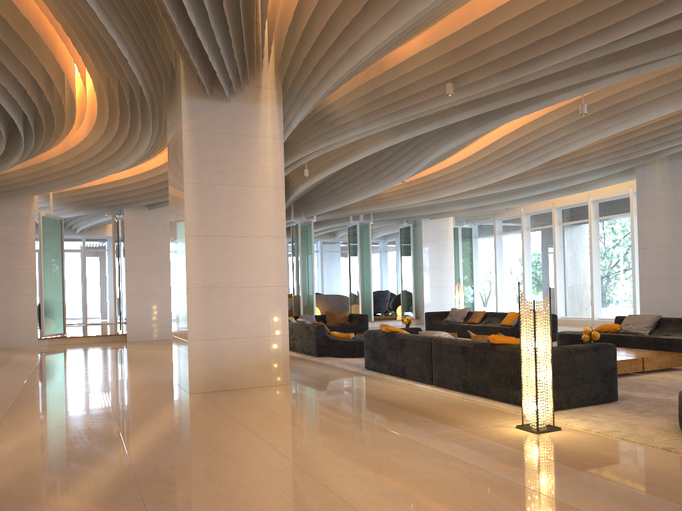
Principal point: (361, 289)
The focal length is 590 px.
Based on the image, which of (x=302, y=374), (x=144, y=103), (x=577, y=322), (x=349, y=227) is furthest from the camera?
(x=349, y=227)

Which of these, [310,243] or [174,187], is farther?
[310,243]

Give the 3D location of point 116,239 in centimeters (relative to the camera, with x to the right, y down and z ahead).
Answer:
(-679, -140, 1641)

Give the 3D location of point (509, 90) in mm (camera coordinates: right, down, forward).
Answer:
(1882, -2523, 7491)

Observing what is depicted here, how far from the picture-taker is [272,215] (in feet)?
24.4

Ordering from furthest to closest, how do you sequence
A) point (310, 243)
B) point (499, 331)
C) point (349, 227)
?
point (349, 227) > point (310, 243) > point (499, 331)

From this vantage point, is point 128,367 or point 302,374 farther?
point 128,367

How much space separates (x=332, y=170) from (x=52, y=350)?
7817mm

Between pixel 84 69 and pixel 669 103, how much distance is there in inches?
311

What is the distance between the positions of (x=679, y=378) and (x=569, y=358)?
8.31ft

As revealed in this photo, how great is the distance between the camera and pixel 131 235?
618 inches

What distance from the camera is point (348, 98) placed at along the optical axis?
835 centimetres

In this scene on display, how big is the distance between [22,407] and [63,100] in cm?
424

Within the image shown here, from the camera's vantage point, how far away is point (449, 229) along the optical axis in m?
20.1

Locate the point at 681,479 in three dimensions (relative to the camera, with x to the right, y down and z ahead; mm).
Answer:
(1876, 1113, 3460)

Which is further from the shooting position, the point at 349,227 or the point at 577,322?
the point at 349,227

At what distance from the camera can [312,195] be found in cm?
1692

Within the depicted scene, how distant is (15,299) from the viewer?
48.4 ft

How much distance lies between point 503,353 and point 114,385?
512 centimetres

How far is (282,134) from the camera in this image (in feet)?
24.7

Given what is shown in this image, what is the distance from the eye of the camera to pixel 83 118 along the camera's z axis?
9383 mm

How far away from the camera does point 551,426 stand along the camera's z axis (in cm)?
476

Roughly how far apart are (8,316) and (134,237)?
357 cm
